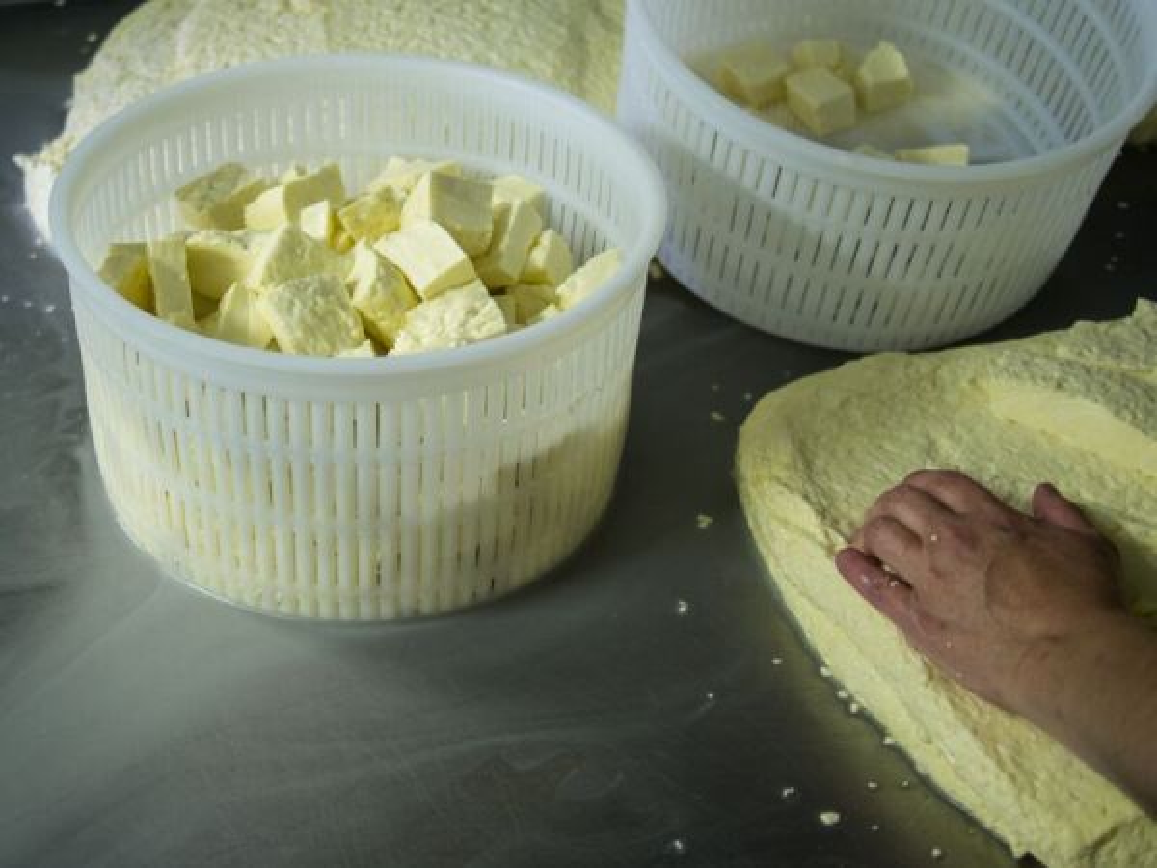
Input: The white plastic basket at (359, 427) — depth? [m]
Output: 1.011m
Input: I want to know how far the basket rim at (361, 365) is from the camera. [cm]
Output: 98.2cm
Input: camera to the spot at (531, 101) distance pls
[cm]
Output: 119.4cm
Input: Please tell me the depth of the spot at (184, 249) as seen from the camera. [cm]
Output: 111.8cm
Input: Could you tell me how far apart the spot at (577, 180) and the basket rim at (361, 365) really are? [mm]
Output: 270mm
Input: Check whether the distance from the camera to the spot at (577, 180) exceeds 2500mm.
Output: no
